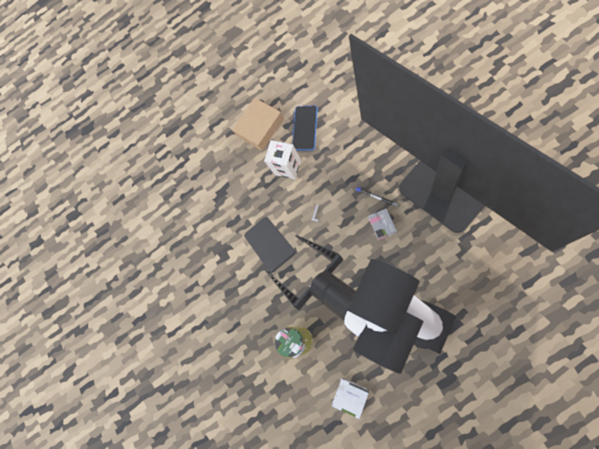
[request] What is the depth value of the box @ (382, 224), in cm?
[reply] 119.9
[request] Which is farther away in this picture, the phone @ (305, 127) or the jar @ (293, 342)?
[reply] phone
[request] Camera-to-pixel (511, 269) range, in cm?
[reply] 113.2
[request] Depth reading at pixel (306, 350), in cm?
[reply] 113.5
